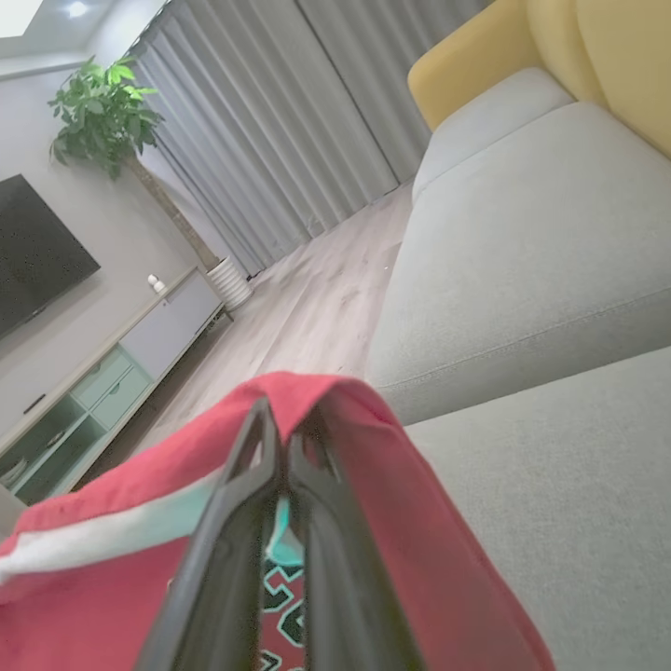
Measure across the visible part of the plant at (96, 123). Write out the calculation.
Real size ≈ 78.6 cm
Edge pixels: (56, 158), (138, 88)
Apparent size = √((138 - 56)² + (158 - 88)²) = 108 px
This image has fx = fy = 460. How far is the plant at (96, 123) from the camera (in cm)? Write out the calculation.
Distance from the camera = focal length · real size / apparent size = 460 · 78.6 / 108 = 334.8 cm
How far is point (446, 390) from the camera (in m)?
0.708
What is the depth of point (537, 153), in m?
1.110
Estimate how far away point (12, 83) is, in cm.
306.2
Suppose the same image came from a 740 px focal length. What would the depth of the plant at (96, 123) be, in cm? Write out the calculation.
Distance from the camera = focal length · real size / apparent size = 740 · 78.6 / 108 = 538.6 cm
